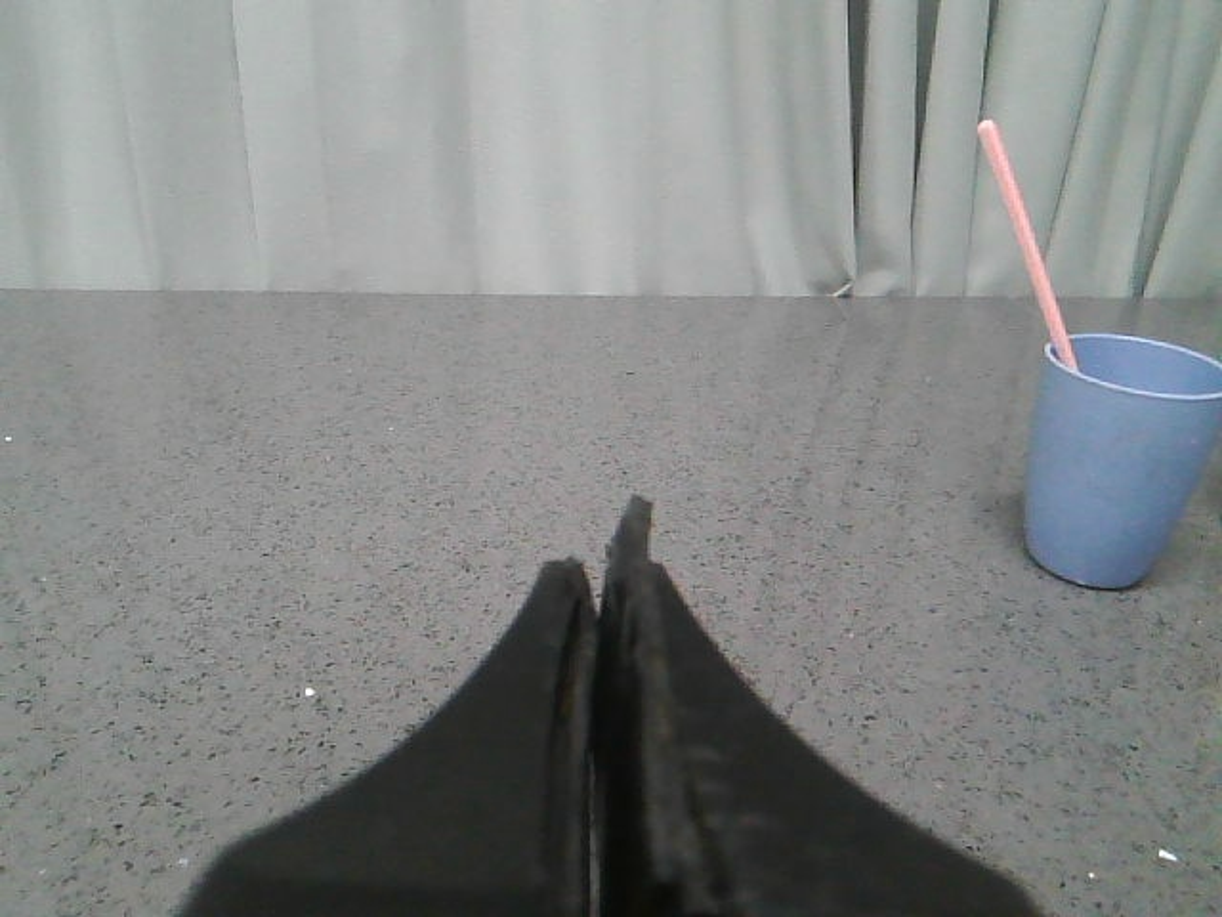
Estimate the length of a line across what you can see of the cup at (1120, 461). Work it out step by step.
Physical span ≈ 12.1 cm
Endpoints: (1098, 587), (1142, 339)
Span in pixels = √((1142 − 1098)² + (587 − 339)²) = 252 px
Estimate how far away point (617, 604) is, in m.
0.112
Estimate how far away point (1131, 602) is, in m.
0.440
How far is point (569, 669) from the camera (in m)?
0.094
